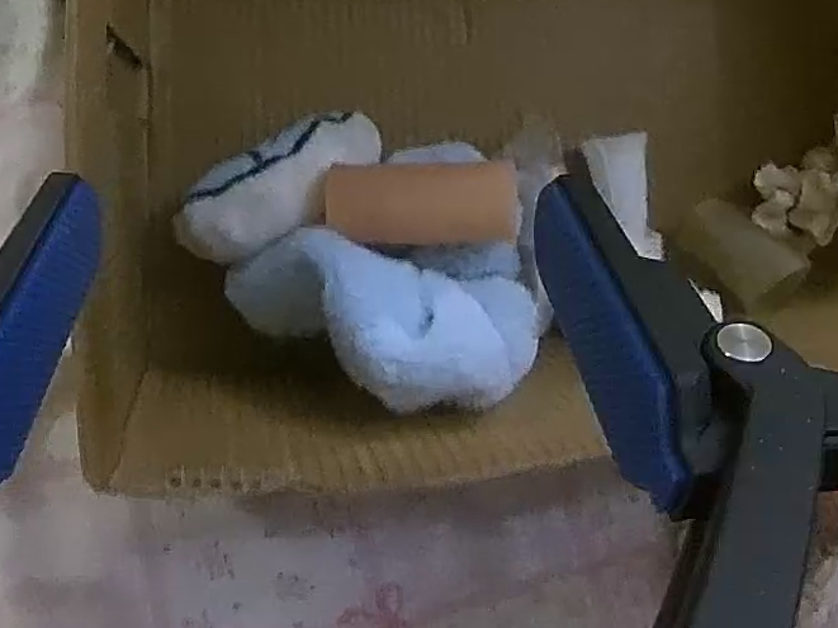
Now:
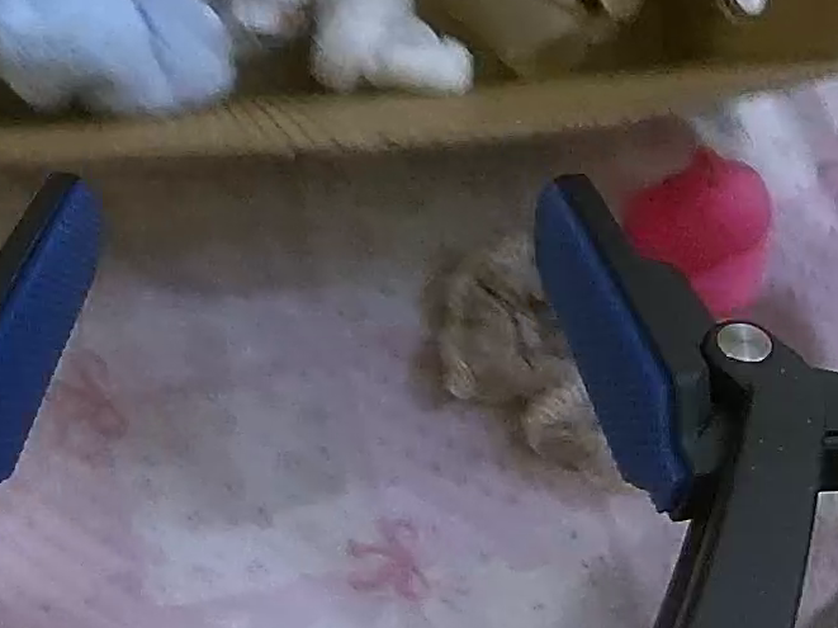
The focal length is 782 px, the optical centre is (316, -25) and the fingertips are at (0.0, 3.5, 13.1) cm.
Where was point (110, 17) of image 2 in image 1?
[474, 331]
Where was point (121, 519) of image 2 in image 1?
out of view
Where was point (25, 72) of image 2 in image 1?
[400, 390]
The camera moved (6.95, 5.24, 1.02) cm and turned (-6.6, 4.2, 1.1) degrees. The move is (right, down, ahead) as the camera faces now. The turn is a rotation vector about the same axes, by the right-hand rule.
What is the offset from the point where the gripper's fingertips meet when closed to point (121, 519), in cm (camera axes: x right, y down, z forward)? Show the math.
Match in image 1: out of view, so can't triangulate
Depth by eye ≈ 16.3 cm
Right of the camera ≈ -5.1 cm
Down from the camera ≈ 14.2 cm
Offset = (right, down, depth) - fingertips = (-5.1, 14.2, 16.3) - (0.0, 3.5, 13.1) = (-5.1, 10.7, 3.2) cm
Is that point where the fingertips would close? no
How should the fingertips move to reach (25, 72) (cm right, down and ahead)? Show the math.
Match in image 1: (400, 390)
Lens distortion: too large to triangulate
Depth by eye ≈ 15.4 cm
Right of the camera ≈ -6.1 cm
Down from the camera ≈ 2.0 cm
Offset = (right, down, depth) - fingertips = (-6.1, 2.0, 15.4) - (0.0, 3.5, 13.1) = (-6.1, -1.5, 2.3) cm
Is that point where the fingertips would close? no
